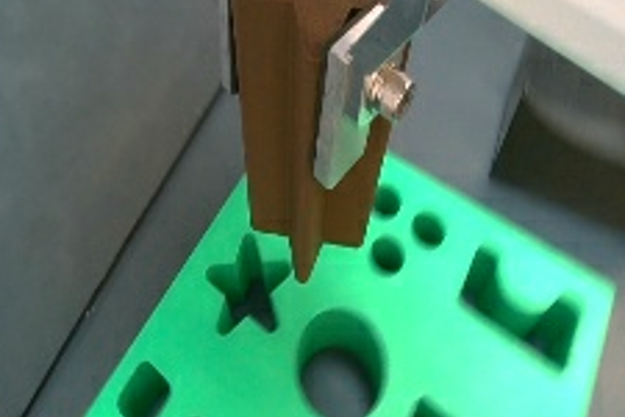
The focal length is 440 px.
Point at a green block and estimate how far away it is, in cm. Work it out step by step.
Pixel: (476, 343)
Edges: (126, 355), (598, 355)
Apparent size = 598 - 126 = 472 px
Real size ≈ 27.4 cm
Depth = focal length × real size / apparent size = 440 × 27.4 / 472 = 25.5 cm
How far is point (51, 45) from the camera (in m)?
0.328
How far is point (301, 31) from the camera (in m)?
0.121
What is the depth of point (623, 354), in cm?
28.6
